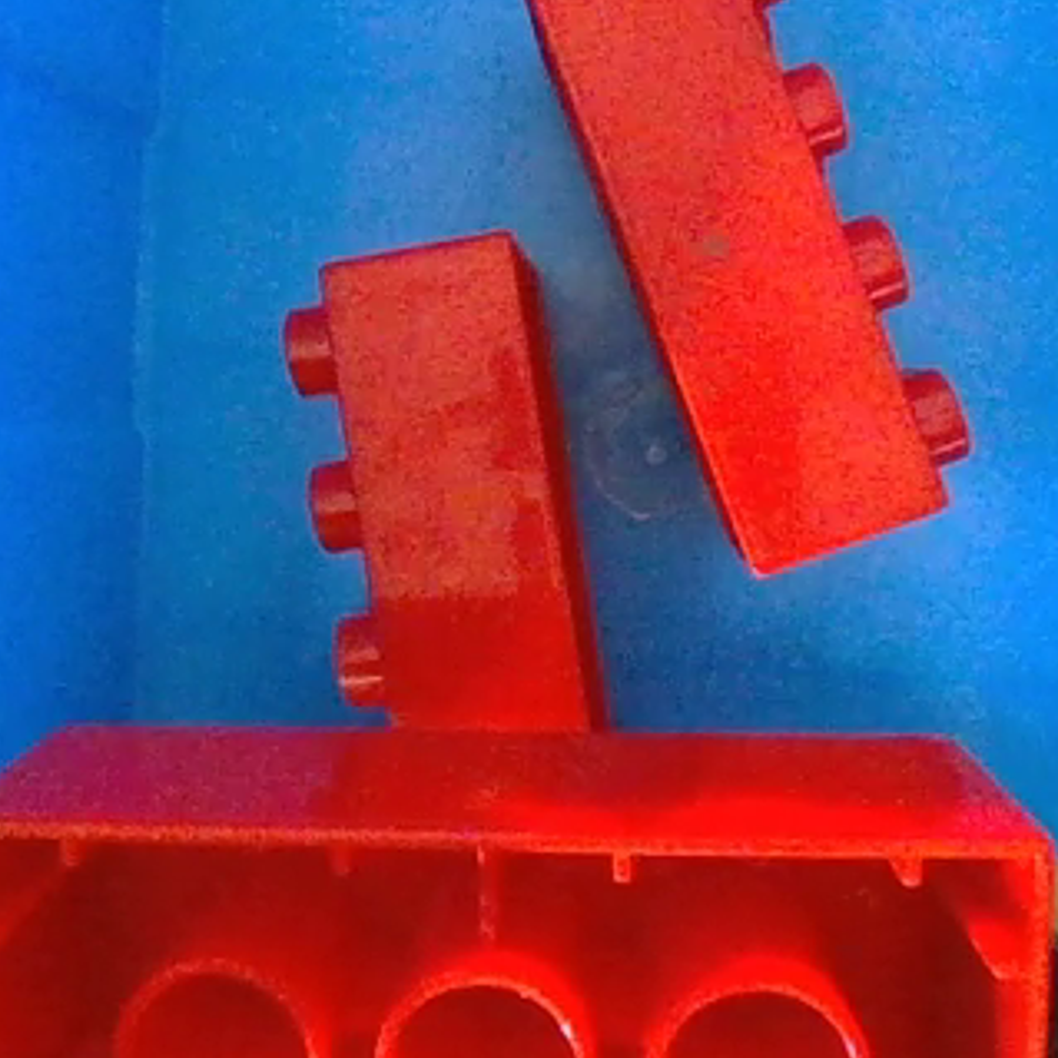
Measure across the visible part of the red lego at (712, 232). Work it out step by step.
Physical size ≈ 1.9 cm
Endpoints: (629, 265), (827, 189)
Apparent size = sqrt((827 - 629)^2 + (265 - 189)^2) = 212 px
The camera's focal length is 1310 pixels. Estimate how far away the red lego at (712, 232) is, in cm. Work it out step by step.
Distance from the camera = focal length * physical size / apparent size = 1310 * 1.9 / 212 = 11.7 cm
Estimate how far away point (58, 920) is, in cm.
8.0
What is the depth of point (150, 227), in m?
0.16
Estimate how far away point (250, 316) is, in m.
0.16
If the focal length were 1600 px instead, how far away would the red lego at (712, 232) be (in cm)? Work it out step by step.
Distance from the camera = focal length * physical size / apparent size = 1600 * 1.9 / 212 = 14.3 cm
